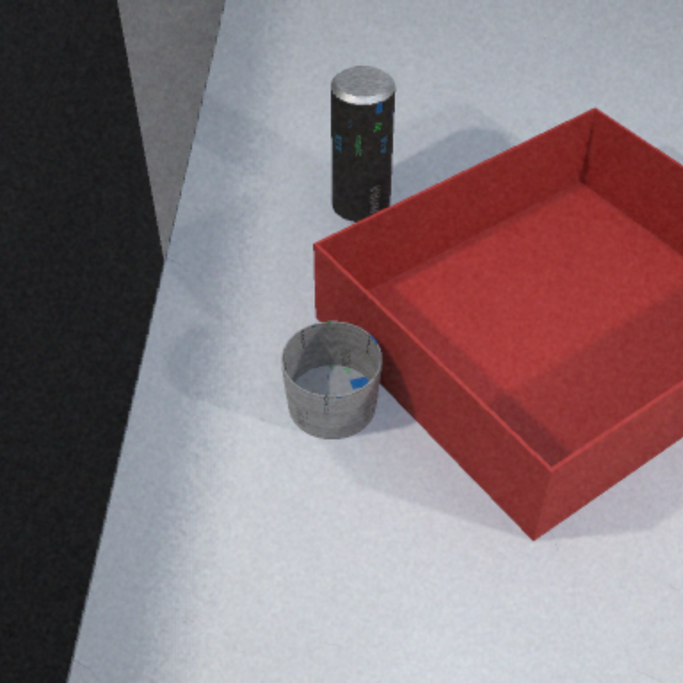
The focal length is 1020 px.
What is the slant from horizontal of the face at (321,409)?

87°

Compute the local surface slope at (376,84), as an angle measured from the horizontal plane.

1°

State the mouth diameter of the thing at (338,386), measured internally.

70 mm

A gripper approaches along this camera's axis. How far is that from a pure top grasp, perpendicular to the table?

42°

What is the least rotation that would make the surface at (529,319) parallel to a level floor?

0°

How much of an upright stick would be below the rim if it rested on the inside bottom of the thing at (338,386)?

46 mm

